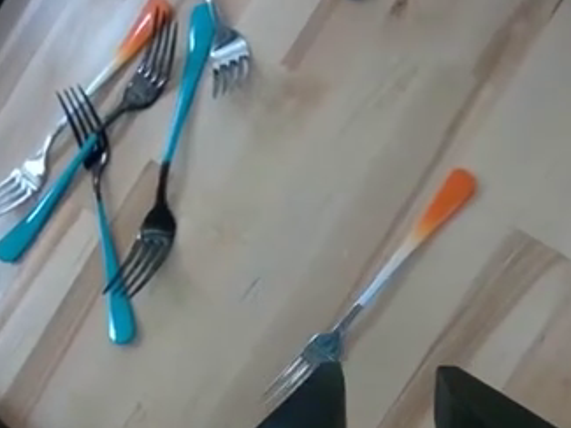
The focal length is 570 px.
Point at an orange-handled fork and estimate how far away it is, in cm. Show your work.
Location: (461, 185)
Opposite edges: (279, 403), (472, 175)
Apparent size = sqrt((472 - 279)^2 + (403 - 175)^2) = 299 px
Real size: about 17.2 cm
Depth = focal length * real size / apparent size = 570 * 17.2 / 299 = 32.8 cm
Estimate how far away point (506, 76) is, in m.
0.324
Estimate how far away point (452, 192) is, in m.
0.324
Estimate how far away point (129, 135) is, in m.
0.383
